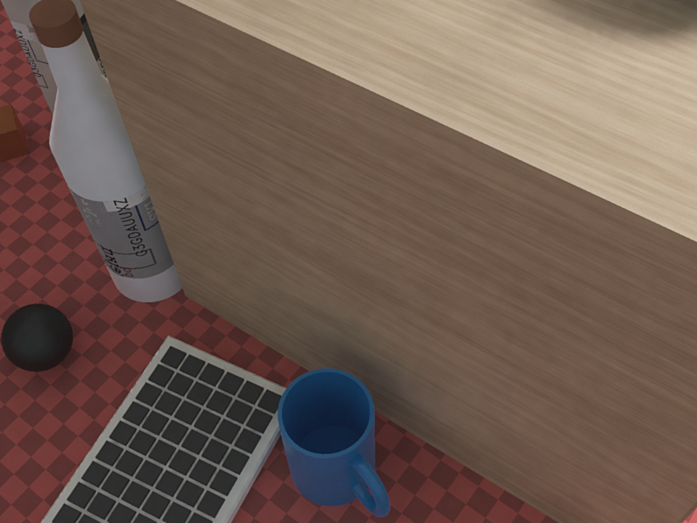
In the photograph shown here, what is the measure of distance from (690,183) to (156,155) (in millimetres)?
368

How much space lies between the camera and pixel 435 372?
1.978 ft

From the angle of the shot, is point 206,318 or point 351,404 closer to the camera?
point 351,404

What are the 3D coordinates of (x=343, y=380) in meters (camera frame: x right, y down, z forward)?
(-0.003, 0.087, 0.639)

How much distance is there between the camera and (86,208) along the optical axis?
68.3 cm

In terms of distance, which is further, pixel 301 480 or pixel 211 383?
pixel 211 383

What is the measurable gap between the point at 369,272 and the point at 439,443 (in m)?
0.207

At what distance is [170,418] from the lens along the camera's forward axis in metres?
0.713

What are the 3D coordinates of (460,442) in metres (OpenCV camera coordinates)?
(0.086, 0.138, 0.667)

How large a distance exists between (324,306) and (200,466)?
0.173m

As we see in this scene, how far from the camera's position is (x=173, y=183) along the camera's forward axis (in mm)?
629

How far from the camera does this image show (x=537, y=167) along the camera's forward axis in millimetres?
387

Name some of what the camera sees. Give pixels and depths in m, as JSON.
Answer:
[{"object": "mug", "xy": [329, 428], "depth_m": 0.715}, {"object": "ball", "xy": [37, 337], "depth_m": 0.714}]

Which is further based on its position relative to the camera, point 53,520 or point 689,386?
point 53,520

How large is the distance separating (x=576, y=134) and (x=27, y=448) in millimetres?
532

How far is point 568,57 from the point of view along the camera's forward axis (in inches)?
16.71

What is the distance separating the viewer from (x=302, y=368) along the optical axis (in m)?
0.750

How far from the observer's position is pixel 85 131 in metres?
0.620
